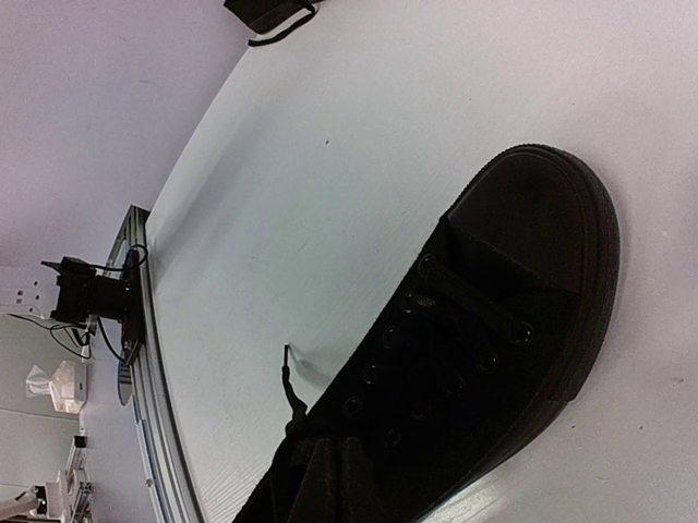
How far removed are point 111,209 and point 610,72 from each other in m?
0.724

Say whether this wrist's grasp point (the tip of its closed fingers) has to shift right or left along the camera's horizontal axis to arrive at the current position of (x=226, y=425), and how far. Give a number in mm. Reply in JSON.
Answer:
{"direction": "left", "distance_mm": 102}

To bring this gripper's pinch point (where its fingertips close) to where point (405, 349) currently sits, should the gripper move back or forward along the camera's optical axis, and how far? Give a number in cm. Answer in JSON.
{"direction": "forward", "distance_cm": 4.9}

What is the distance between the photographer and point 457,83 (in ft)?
0.711

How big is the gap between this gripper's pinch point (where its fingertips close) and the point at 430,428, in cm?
5.5

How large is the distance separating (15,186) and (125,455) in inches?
19.23

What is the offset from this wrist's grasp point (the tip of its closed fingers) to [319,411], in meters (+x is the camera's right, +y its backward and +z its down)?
(-0.012, -0.067, 0.016)

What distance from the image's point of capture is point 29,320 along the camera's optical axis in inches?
24.99

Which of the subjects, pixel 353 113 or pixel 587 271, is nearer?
pixel 587 271

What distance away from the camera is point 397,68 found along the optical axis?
259mm

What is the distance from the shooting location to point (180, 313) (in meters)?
0.413

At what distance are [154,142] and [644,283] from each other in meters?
0.654

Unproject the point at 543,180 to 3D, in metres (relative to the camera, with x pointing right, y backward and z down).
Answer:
(0.074, -0.122, -0.030)

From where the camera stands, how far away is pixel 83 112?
467mm

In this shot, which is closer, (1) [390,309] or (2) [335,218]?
(1) [390,309]

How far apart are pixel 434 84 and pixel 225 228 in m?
0.252

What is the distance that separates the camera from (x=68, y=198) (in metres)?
0.543

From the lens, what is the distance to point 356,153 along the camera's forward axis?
26.7 cm

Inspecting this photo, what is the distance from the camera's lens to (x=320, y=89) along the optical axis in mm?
326

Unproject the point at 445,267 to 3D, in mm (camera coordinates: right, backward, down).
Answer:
(40, -140, 2)

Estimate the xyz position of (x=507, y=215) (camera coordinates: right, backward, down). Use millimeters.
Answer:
(62, -129, -17)

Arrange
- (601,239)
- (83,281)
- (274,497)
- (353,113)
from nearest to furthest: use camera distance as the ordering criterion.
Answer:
(274,497), (601,239), (353,113), (83,281)

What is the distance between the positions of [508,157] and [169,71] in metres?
0.551

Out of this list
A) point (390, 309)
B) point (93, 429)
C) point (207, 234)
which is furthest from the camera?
point (93, 429)

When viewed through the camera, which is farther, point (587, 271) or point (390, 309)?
point (390, 309)

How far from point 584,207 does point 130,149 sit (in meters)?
0.641

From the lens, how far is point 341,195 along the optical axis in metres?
0.266
